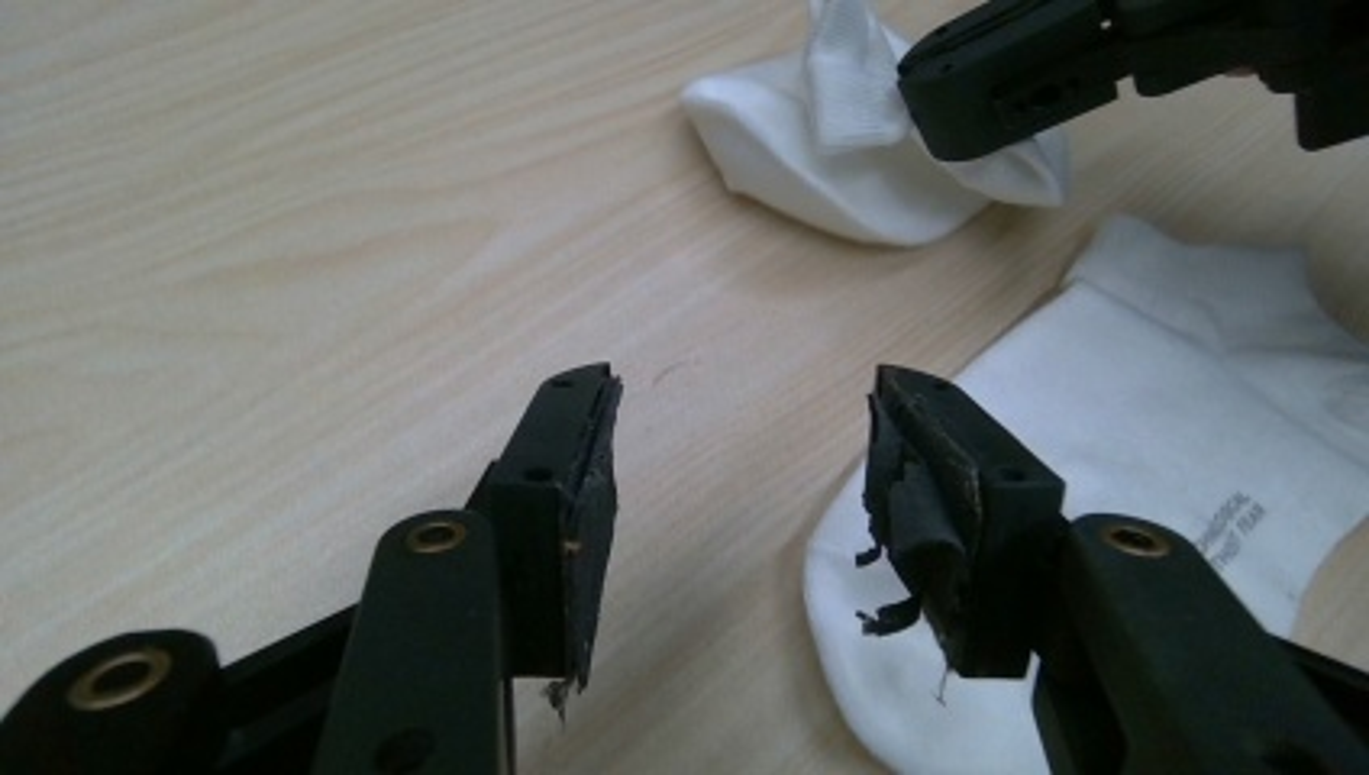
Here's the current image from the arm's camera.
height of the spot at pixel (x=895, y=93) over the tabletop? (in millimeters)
34 millimeters.
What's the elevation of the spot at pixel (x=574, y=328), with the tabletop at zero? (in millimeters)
0 millimeters.
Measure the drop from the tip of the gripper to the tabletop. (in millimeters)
34 millimeters.
